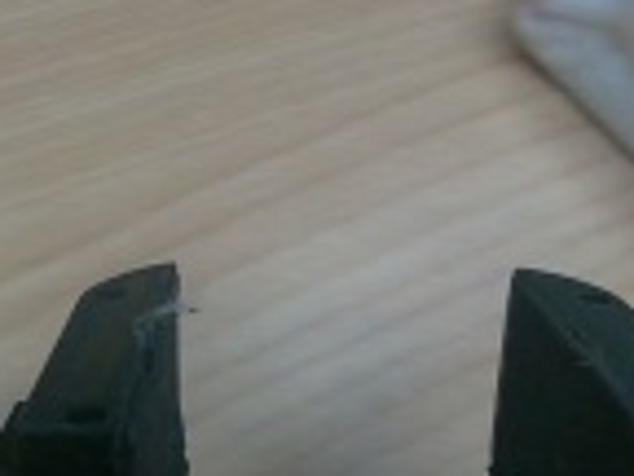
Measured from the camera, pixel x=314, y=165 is 15.8 cm away.
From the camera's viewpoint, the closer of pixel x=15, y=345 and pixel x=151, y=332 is pixel x=151, y=332.
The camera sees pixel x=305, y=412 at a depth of 13.0 cm.
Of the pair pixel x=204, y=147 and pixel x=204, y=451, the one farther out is pixel x=204, y=147.
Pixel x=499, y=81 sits 17.6 cm from the camera.
